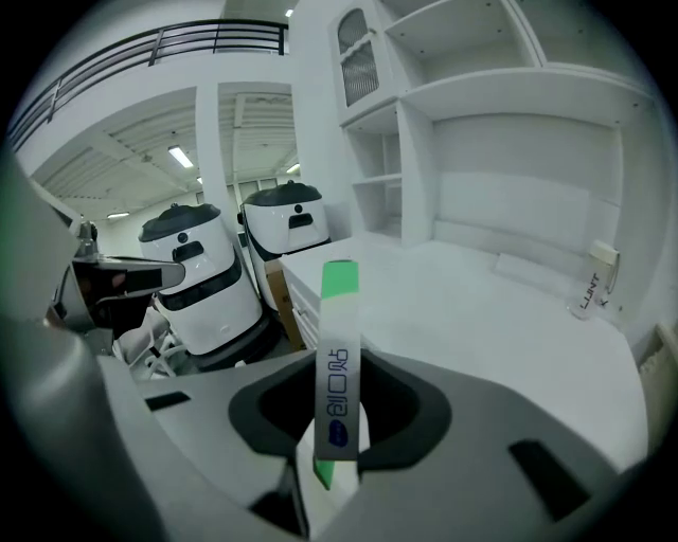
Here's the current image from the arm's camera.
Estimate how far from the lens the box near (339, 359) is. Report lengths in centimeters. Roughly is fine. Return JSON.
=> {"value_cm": 9}
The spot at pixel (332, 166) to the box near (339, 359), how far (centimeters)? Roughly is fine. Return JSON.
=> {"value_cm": 134}
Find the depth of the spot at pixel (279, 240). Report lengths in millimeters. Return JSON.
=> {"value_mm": 954}
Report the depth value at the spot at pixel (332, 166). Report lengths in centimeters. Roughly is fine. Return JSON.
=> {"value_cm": 111}
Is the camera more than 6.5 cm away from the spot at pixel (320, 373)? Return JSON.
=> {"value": true}
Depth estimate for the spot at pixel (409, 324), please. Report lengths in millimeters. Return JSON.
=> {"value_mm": 237}
